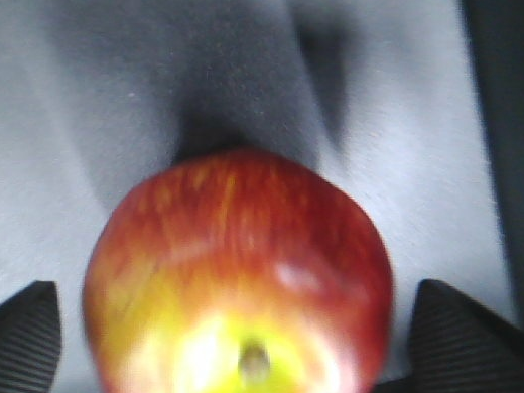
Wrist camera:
Query: The apple: offset from the fingertips, in the hand frame?
[A] 0.0cm to the right, 2.5cm up and 2.4cm back
[B] 0.0cm to the right, 2.5cm down and 2.4cm back
Result: [A]
